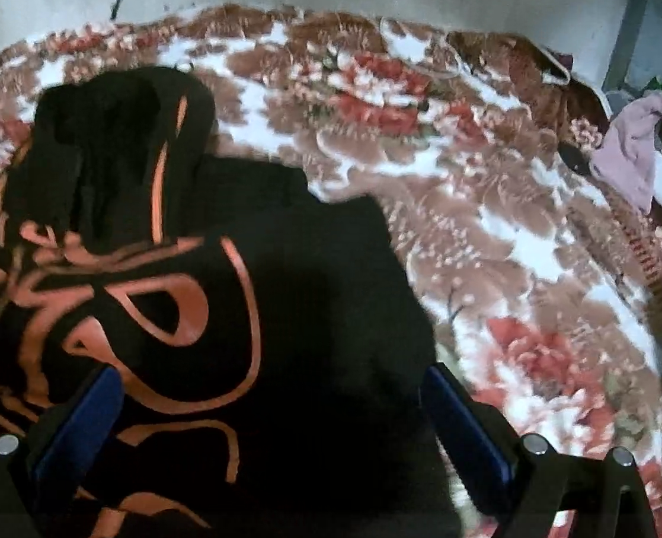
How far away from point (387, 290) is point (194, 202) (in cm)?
15.1

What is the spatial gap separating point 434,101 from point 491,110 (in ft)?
0.418

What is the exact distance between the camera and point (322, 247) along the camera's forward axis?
9.15 inches

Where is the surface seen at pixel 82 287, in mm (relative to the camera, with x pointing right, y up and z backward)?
(-126, -10, -155)

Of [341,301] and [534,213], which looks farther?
[534,213]

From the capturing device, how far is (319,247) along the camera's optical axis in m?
0.231

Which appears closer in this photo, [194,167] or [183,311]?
[183,311]

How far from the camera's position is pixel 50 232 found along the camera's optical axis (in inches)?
8.36

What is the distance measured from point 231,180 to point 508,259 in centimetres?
27.3

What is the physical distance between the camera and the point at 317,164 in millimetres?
388

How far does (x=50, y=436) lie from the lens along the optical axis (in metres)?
0.059

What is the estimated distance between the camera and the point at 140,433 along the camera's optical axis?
13.7cm

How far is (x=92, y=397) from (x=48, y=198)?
26.9 centimetres

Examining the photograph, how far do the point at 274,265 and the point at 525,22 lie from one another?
0.947m

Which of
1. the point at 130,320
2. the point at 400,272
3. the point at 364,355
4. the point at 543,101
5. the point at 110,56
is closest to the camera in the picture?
the point at 130,320

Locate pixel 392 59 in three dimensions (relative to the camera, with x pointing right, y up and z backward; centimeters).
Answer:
(13.3, 40.6, -62.3)

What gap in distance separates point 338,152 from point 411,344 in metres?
0.275

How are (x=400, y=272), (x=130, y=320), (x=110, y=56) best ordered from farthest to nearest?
(x=110, y=56) → (x=400, y=272) → (x=130, y=320)

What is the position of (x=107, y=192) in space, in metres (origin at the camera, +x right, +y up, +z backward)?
(-0.201, 0.071, -0.281)

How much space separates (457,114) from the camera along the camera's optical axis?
551 millimetres

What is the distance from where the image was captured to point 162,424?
14.3cm

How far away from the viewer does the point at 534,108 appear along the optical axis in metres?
0.643

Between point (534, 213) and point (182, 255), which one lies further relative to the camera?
point (534, 213)
